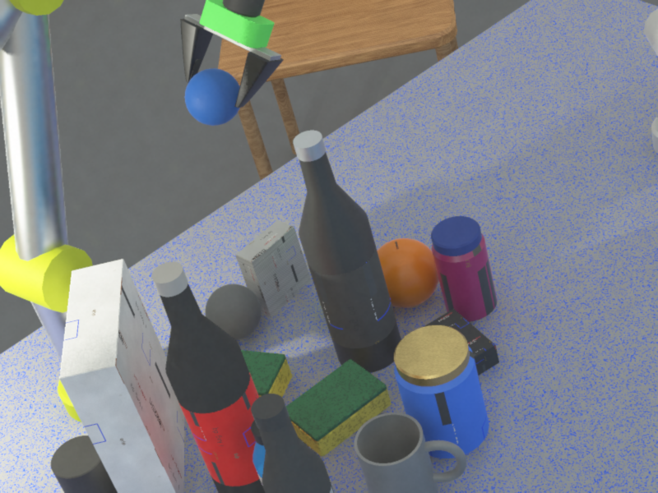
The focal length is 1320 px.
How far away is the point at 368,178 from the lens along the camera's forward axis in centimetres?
177.0

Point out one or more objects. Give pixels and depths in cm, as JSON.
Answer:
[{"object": "bottle", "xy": [210, 384], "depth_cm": 125.8}]

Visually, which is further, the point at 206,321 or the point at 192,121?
the point at 192,121

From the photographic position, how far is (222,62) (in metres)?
2.42

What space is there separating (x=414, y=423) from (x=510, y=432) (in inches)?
4.97

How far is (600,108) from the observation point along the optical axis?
177.0cm

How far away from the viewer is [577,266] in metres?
1.54

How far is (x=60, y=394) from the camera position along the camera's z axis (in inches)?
60.22

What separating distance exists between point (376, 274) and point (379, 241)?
24.4cm

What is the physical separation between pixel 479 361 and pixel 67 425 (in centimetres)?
48.6

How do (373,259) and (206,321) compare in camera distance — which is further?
(373,259)

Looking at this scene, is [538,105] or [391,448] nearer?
[391,448]

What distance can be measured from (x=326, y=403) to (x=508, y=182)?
1.434ft

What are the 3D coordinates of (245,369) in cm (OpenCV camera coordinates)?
(-8.2, 12.0, 129.2)

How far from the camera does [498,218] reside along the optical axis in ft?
5.39

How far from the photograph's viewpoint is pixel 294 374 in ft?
4.97

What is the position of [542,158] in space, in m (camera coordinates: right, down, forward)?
(0.277, -0.114, 1.714)

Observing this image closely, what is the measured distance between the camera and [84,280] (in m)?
1.37
